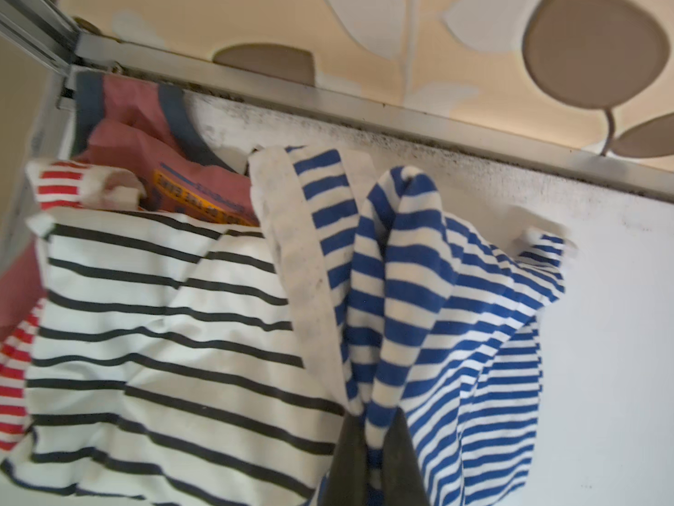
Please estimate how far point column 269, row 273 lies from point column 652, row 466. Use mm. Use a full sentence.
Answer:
The real-world distance between point column 269, row 273 and point column 652, row 466 is approximately 337 mm.
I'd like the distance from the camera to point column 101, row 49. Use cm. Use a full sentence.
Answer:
From the viewpoint of this photo, point column 101, row 49 is 30.8 cm away.
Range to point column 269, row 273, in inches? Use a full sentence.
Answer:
Relative to the camera, point column 269, row 273 sits at a depth of 7.9 in.
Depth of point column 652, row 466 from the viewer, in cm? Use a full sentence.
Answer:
From where the picture was taken, point column 652, row 466 is about 22.1 cm away.
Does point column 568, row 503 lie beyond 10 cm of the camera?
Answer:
Yes.
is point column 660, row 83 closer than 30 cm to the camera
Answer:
Yes.
